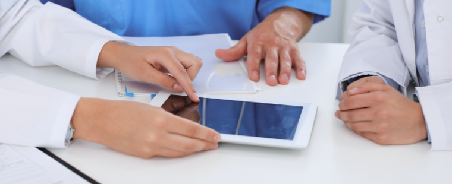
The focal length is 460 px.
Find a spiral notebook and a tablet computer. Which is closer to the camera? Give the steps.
Spiral notebook: pixel (206, 75), depth ≈ 77.6 cm
Tablet computer: pixel (245, 118), depth ≈ 60.6 cm
Depths: 60.6 < 77.6
Closer: tablet computer
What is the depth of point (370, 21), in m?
0.802
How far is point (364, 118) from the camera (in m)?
0.586
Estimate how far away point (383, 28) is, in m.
0.769
